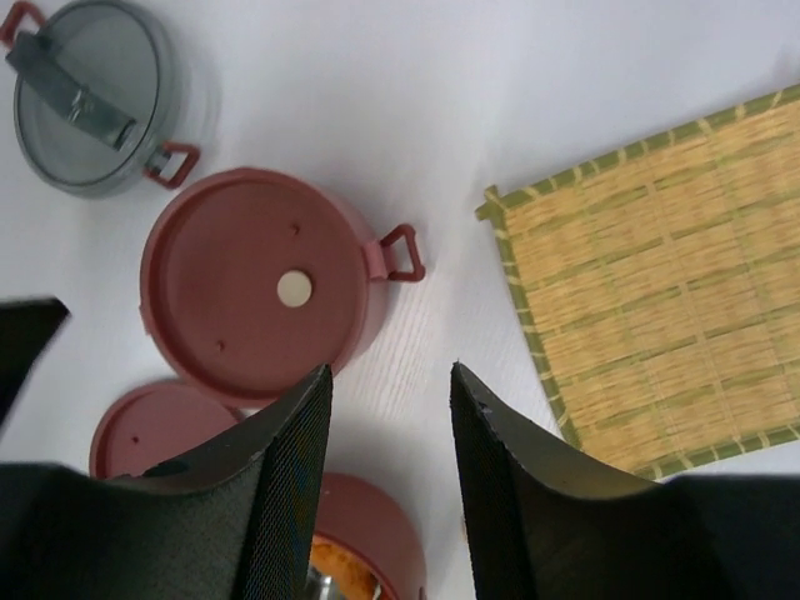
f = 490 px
<question>Does the lid at <254, 269> lie closer than 0.39 metres to the tips of the claw?</question>
<answer>Yep</answer>
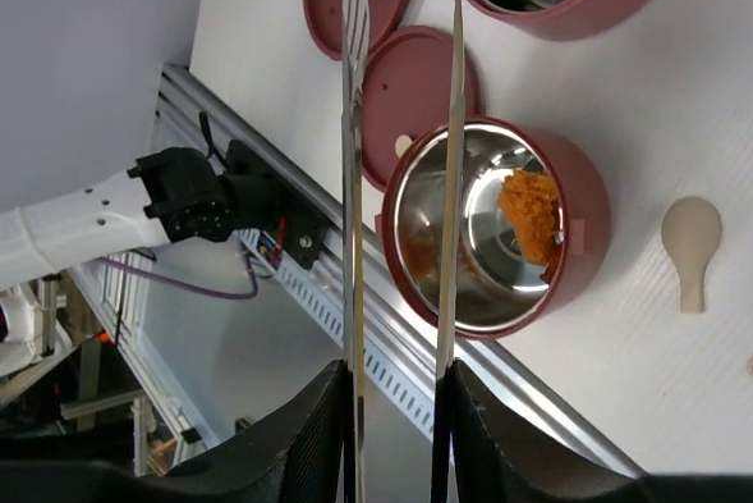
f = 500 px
<question>Does the lid at <407, 81> lie closer than 0.52 metres to the tips of the claw?</question>
<answer>Yep</answer>
